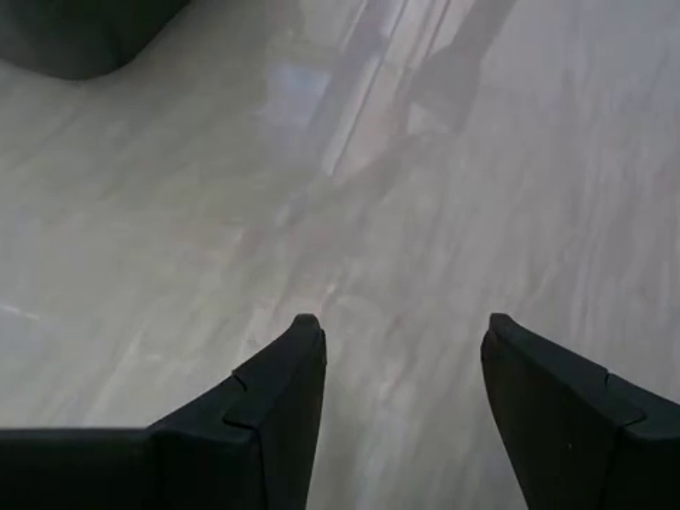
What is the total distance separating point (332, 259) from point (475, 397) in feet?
0.214

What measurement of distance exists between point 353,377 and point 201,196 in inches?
3.49

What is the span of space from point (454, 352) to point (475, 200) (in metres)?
0.061

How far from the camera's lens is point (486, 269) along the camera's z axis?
0.159 meters

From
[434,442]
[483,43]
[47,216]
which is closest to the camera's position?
[434,442]

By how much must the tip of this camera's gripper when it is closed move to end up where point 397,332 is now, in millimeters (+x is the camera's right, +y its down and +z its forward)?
(4, 5, 40)

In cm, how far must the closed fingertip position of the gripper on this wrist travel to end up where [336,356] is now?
4.1

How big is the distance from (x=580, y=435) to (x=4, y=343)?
16.3 cm

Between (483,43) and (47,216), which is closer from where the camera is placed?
(47,216)

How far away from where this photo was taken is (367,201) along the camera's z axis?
6.84 inches

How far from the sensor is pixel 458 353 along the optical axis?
144 millimetres

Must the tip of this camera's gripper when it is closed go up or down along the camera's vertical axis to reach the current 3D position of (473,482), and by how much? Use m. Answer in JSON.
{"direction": "down", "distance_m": 0.044}

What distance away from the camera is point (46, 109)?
19.8 centimetres

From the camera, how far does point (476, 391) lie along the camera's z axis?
0.138 metres

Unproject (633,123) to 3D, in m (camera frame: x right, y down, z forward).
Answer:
(0.128, -0.057, 0.193)

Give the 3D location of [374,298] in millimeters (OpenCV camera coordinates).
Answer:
(12, 15, 154)

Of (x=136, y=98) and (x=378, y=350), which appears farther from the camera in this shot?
(x=136, y=98)

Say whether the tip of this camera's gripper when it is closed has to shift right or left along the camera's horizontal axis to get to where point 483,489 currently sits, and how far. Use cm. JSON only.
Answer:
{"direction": "right", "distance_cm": 2.6}

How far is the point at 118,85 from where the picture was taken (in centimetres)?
20.5

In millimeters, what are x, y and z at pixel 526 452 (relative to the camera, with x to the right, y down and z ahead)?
(34, 36, 81)

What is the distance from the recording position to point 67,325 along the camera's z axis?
0.151 m

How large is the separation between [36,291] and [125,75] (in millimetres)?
106

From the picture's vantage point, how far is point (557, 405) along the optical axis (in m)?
0.070

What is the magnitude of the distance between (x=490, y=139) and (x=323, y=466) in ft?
0.462

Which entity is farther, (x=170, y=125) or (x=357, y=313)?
(x=170, y=125)

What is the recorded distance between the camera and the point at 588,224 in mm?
168

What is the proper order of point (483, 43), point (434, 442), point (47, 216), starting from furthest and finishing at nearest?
point (483, 43) → point (47, 216) → point (434, 442)
